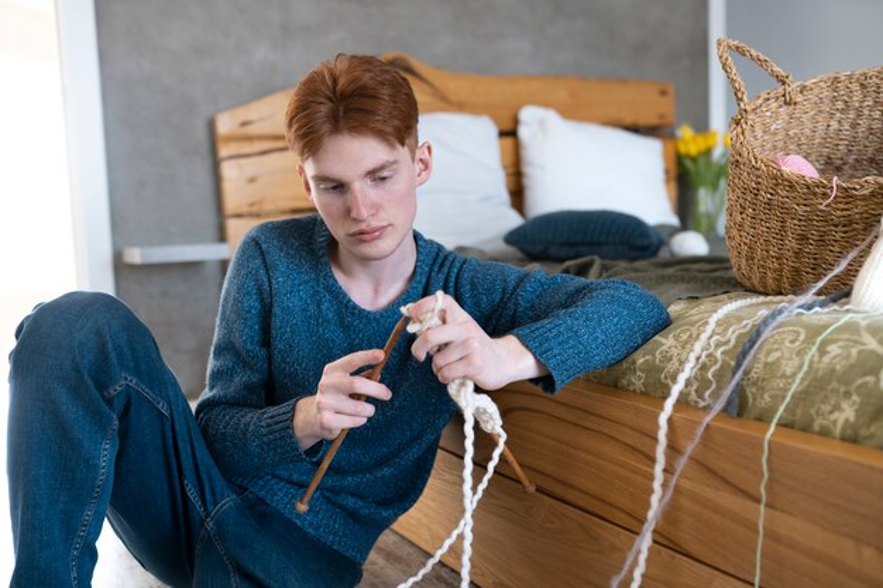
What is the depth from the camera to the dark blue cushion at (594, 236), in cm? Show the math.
Opposite edges: (504, 240), (662, 236)
Physical size across the view ~ 36.3 cm
Size in the image = sqrt((662 - 504)**2 + (240 - 236)**2) = 158 px
Focal length ~ 850 px
Depth = focal length * physical size / size in the image = 850 * 36.3 / 158 = 195.3 cm
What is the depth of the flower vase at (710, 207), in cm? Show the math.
Opposite edges: (722, 179), (716, 233)
Physical size across the view ~ 20.4 cm
Size in the image = sqrt((722 - 716)**2 + (233 - 179)**2) = 54 px
Depth = focal length * physical size / size in the image = 850 * 20.4 / 54 = 321.1 cm
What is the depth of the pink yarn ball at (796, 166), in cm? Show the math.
Opposite edges: (774, 160), (818, 172)
Physical size across the view ~ 6.8 cm
Size in the image = sqrt((818 - 774)**2 + (172 - 160)**2) = 46 px
Depth = focal length * physical size / size in the image = 850 * 6.8 / 46 = 125.7 cm
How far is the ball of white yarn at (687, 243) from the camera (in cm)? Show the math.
Opposite edges: (668, 244), (709, 244)
Physical size across the view ~ 10.3 cm
Size in the image = 709 - 668 = 41 px
Depth = focal length * physical size / size in the image = 850 * 10.3 / 41 = 213.5 cm
